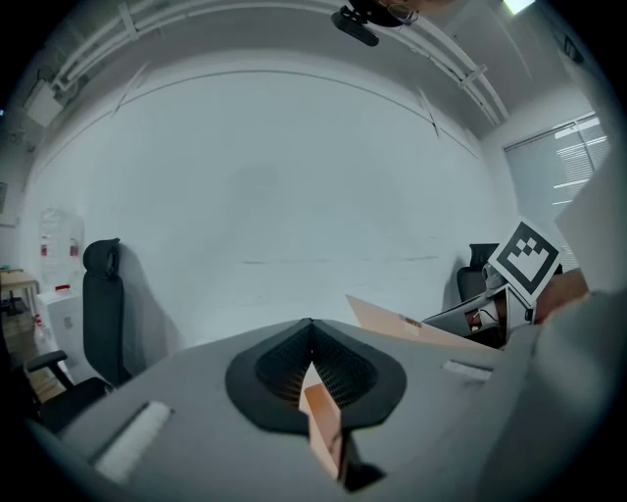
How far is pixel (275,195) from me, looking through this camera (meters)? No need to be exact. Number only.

0.55

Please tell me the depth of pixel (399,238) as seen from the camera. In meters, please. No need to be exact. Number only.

0.66

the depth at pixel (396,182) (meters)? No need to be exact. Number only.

0.68

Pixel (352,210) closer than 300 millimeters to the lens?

no

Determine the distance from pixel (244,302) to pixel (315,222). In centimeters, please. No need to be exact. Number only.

42

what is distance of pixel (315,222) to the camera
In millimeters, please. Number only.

581

